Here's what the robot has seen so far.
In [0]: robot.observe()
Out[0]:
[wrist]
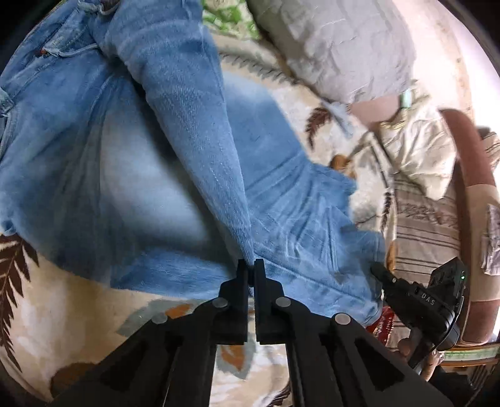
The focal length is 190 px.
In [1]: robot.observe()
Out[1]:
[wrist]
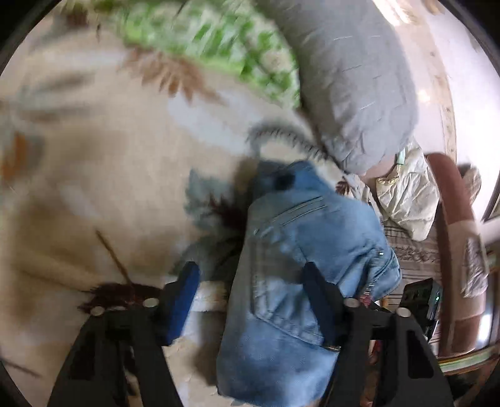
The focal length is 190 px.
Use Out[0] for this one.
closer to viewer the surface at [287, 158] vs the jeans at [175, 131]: The jeans at [175, 131].
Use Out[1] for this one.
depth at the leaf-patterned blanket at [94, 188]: 9 cm.
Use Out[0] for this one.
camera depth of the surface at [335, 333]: 6 cm.
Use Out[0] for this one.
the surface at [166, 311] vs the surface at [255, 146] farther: The surface at [255, 146].
